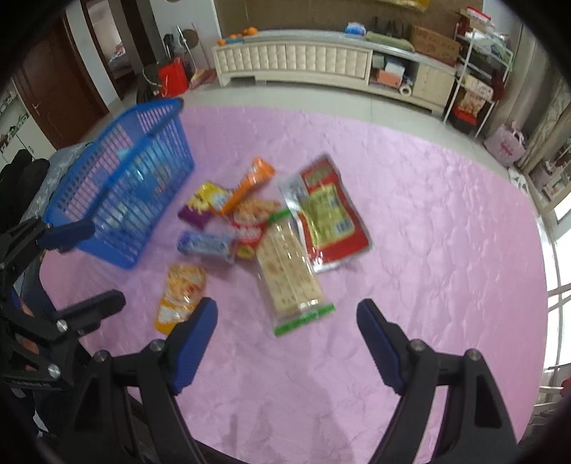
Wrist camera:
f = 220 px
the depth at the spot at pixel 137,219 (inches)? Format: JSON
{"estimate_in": 9.8}
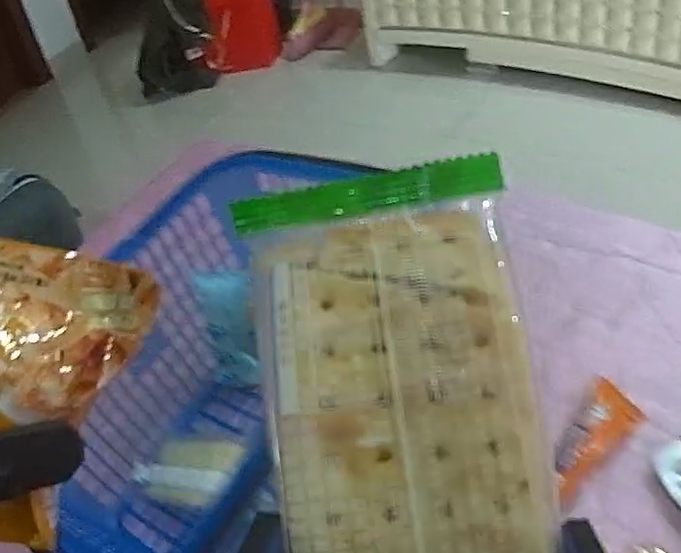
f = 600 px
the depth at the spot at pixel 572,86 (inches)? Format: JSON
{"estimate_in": 59.8}
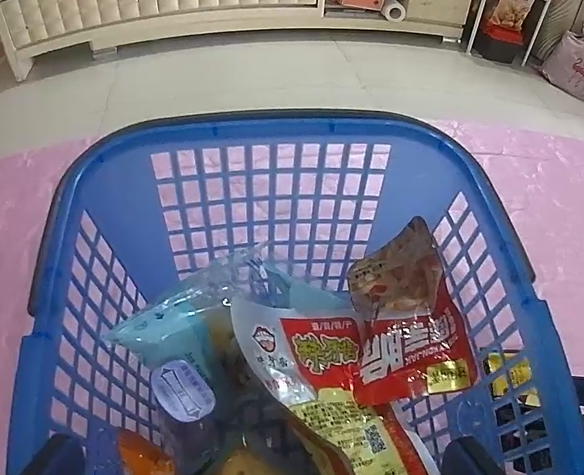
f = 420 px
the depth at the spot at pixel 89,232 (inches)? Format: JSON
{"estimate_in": 6.2}
